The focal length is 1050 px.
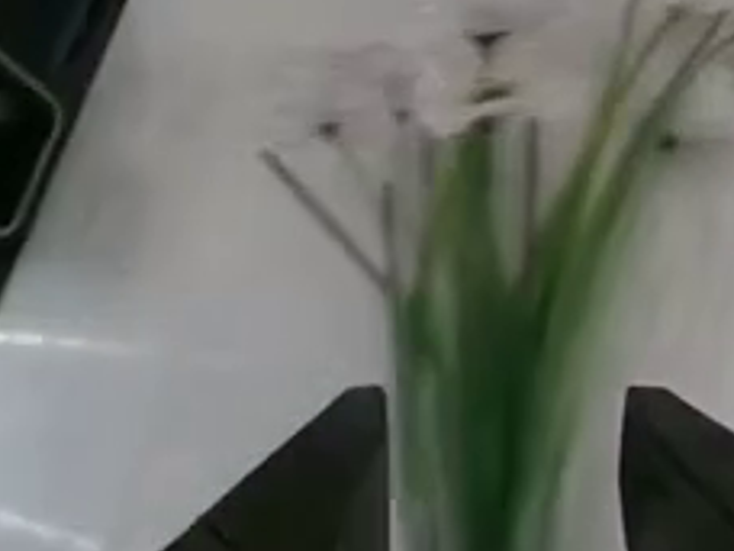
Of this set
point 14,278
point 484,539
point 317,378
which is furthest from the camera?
point 14,278

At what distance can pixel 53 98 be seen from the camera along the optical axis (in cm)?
30.0

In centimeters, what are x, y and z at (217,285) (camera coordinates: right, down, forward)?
(-3.9, 0.3, 27.6)

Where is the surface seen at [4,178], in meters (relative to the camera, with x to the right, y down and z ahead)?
(-0.099, -0.026, 0.289)

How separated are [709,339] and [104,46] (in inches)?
7.86

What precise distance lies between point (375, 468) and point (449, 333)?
5.74 inches

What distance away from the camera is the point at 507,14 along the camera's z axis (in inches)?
9.14

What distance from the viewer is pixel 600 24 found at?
0.24 meters

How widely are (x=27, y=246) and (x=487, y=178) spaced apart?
0.14 meters

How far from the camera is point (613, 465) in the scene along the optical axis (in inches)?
8.86

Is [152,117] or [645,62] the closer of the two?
[645,62]

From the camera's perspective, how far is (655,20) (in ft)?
0.79

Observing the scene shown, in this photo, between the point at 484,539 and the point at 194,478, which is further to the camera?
the point at 194,478

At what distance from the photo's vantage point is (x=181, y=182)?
11.54 inches

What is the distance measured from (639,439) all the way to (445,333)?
13.5 cm

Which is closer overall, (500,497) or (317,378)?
(500,497)

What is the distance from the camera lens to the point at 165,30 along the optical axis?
12.45 inches

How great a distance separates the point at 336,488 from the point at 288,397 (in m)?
0.18

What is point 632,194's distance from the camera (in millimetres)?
240

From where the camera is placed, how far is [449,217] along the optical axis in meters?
0.24

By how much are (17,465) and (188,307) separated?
60 millimetres

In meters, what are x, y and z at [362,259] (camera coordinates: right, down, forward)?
(-0.001, -0.004, 0.265)

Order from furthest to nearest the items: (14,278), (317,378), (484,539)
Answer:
1. (14,278)
2. (317,378)
3. (484,539)
